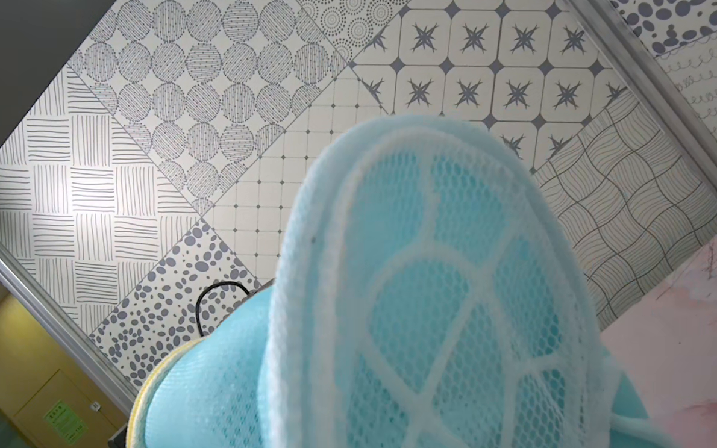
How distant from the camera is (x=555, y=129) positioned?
0.735m

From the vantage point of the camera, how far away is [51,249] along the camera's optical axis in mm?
705

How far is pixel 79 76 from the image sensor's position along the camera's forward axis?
688 millimetres

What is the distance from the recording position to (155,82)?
69.3cm

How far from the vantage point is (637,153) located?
2.440 ft

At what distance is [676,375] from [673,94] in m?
0.416

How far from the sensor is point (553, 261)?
0.497 feet

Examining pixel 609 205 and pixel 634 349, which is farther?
pixel 609 205

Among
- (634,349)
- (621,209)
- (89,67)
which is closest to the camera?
(634,349)

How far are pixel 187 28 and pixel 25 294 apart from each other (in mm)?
538

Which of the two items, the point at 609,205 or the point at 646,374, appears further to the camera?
the point at 609,205

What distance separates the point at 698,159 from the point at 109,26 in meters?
1.000

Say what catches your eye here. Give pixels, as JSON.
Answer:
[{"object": "green notice", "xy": [66, 423]}]

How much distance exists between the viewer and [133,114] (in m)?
0.694

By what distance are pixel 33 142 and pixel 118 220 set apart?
7.74 inches

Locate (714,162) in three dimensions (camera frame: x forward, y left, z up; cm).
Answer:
(72.1, -56.7, 8.6)

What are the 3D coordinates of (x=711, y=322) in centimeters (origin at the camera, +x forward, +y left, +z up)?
(57.6, -46.6, -12.7)

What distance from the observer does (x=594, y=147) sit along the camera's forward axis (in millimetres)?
739
